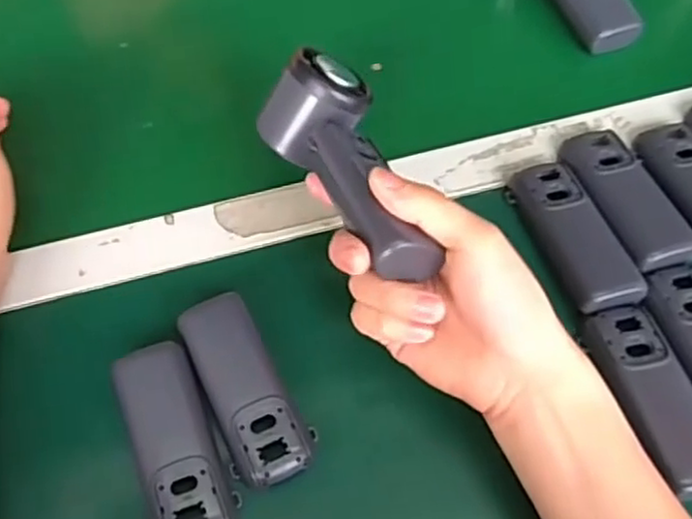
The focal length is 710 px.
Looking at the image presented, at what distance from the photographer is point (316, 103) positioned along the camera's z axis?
1.339 feet

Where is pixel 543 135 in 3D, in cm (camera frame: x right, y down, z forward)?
(13.3, -8.5, 49.8)

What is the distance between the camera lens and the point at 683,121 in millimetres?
502

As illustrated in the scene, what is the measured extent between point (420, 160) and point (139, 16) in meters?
0.628

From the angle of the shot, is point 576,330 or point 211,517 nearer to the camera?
point 211,517

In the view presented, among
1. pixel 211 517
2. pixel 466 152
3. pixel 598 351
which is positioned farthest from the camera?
pixel 466 152

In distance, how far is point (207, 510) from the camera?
1.148 feet

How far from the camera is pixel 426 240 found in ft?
1.140

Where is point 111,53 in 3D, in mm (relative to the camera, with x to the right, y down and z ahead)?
(-325, -286, 951)

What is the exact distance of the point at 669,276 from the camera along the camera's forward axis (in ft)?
1.425

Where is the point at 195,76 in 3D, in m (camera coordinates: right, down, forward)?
(-0.218, -0.265, 1.002)

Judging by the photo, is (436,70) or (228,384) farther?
(436,70)

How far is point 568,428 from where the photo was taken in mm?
336

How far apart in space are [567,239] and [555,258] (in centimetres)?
1.3

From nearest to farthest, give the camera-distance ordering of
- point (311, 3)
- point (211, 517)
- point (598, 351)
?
point (211, 517)
point (598, 351)
point (311, 3)

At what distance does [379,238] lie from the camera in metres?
0.348

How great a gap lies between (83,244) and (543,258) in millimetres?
285

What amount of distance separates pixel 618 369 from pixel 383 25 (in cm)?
67.8

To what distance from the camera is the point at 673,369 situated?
0.403 m

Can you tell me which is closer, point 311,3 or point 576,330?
point 576,330

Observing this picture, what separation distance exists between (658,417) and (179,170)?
0.797m

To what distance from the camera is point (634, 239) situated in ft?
1.454

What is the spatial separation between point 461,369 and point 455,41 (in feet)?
2.237
